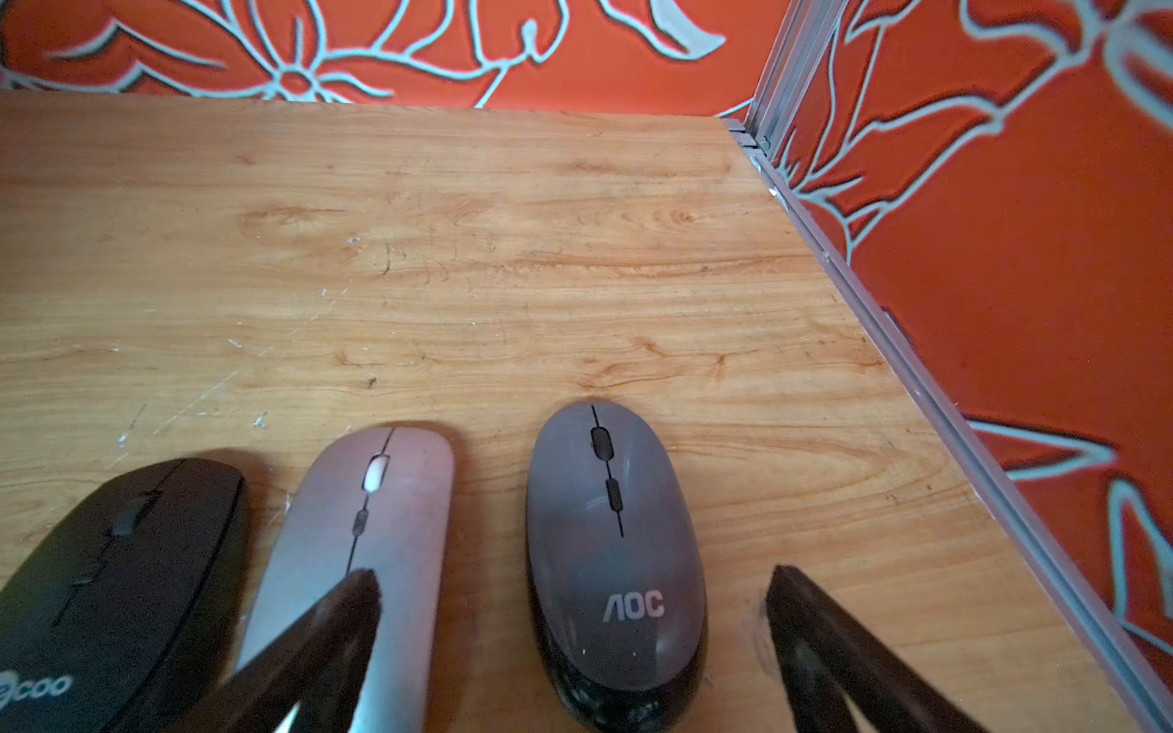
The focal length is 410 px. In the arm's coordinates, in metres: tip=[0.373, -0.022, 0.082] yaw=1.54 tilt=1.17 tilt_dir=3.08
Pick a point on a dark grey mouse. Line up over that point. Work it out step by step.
Dark grey mouse: pixel (615, 546)
Spot straight below the gripper: (567, 626)
Offset right in the picture ≈ 0.015 m
Offset up in the picture ≈ 0.022 m
Picture right, in the arm's axes = (cos(yaw), sin(yaw)) = (cos(1.54), sin(1.54)) = (0.031, 1.000)
Picture up, in the arm's axes = (-sin(yaw), cos(yaw)) = (-1.000, 0.031)
Move = offset right * picture right + offset up * picture up = 0.015 * (0.031, 1.000) + 0.022 * (-1.000, 0.031) = (-0.022, 0.016) m
Goal = tip + move = (0.373, -0.022) + (-0.022, 0.016) = (0.351, -0.006) m
Length of the move = sqrt((-0.022)^2 + 0.016^2) = 0.027 m
Lined up before moving (within 0.02 m)? 0.027 >= 0.02, so no
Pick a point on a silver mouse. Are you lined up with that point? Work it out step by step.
Silver mouse: pixel (374, 507)
Spot straight below the gripper: (567, 626)
Offset right in the picture ≈ -0.069 m
Offset up in the picture ≈ 0.034 m
Picture right, in the arm's axes = (cos(yaw), sin(yaw)) = (cos(1.54), sin(1.54)) = (0.031, 1.000)
Picture up, in the arm's axes = (-sin(yaw), cos(yaw)) = (-1.000, 0.031)
Move = offset right * picture right + offset up * picture up = -0.069 * (0.031, 1.000) + 0.034 * (-1.000, 0.031) = (-0.036, -0.068) m
Goal = tip + move = (0.373, -0.022) + (-0.036, -0.068) = (0.337, -0.090) m
Length of the move = sqrt((-0.036)^2 + (-0.068)^2) = 0.077 m
Lined up (within 0.02 m)? 0.077 >= 0.02, so no
